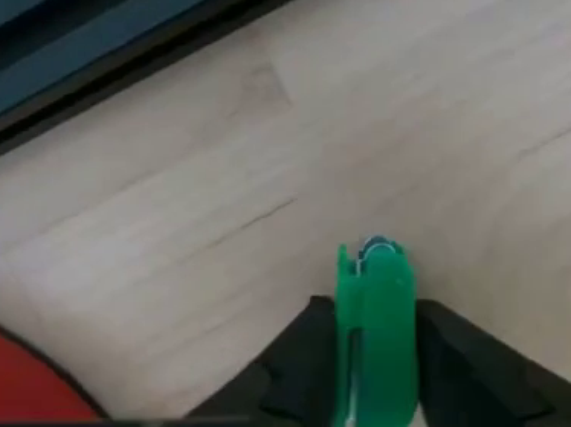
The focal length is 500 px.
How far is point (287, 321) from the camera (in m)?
0.094
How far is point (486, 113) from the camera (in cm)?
8.5
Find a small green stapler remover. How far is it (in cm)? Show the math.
Location: (371, 336)
Endpoints: (336, 340), (416, 342)
Size in pixels = sqrt((416 - 336)^2 + (342 - 340)^2) = 80 px
True size ≈ 1.3 cm
Depth = focal length * true size / size in pixels = 500 * 1.3 / 80 = 8.1 cm
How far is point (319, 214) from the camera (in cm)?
9.0
